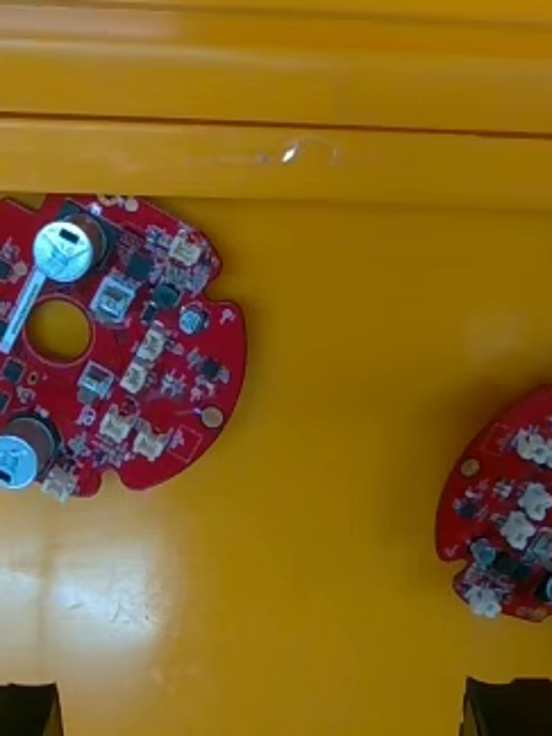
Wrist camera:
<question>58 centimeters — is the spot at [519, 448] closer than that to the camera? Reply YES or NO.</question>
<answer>YES.</answer>
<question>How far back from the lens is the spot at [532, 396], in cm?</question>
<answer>26.6 centimeters.</answer>
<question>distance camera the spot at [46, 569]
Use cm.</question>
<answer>29.5 centimeters.</answer>
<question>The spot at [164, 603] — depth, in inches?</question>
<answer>11.9 inches.</answer>
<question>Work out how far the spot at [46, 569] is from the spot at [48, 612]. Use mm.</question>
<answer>17 millimeters.</answer>
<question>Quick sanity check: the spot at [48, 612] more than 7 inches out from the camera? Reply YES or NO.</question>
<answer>YES.</answer>
